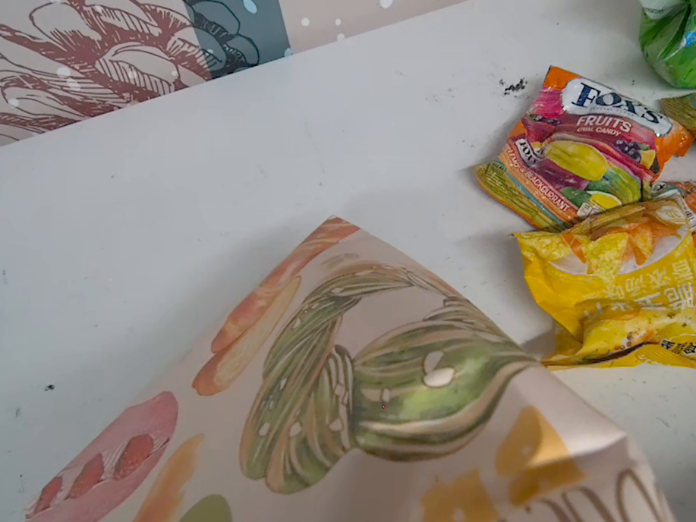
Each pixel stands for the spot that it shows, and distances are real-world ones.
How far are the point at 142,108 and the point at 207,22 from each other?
0.10m

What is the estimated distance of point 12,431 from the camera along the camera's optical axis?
1.211 feet

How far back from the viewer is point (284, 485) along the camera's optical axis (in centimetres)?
13.2

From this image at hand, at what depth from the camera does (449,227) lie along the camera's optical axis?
419 millimetres

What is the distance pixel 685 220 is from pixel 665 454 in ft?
0.48

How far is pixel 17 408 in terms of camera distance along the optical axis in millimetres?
378

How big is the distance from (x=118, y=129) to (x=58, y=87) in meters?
0.06

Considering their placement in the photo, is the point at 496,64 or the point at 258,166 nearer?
the point at 258,166

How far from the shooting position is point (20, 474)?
353 mm

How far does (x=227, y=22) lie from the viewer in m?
0.53

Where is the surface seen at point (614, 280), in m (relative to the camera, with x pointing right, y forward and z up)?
(0.180, 0.331, -0.012)

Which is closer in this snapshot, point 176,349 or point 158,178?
point 176,349

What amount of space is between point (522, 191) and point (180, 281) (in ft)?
0.92

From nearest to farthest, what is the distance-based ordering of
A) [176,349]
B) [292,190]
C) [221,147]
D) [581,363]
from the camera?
[581,363], [176,349], [292,190], [221,147]

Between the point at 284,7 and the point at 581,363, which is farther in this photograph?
the point at 284,7

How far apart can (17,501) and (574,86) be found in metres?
0.51

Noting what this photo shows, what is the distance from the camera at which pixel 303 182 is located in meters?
0.46

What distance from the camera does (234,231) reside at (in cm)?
44.0

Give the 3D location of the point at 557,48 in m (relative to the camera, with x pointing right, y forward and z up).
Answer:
(0.217, 0.520, 0.202)

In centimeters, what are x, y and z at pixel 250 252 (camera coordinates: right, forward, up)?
(-7.8, 42.7, 0.6)

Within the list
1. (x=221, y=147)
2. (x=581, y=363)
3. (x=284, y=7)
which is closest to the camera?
(x=581, y=363)

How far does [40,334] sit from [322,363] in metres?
0.34

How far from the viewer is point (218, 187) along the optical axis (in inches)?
18.41
